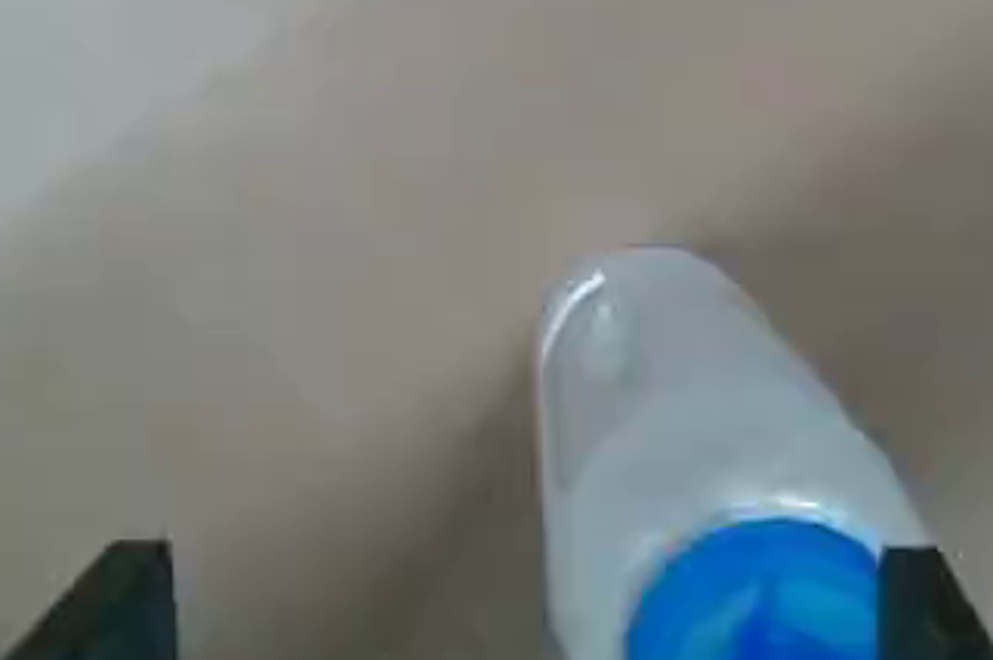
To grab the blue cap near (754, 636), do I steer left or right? right
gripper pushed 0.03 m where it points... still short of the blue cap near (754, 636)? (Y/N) Y
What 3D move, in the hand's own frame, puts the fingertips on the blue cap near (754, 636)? 0.037 m to the right, 0.045 m down, 0.065 m forward
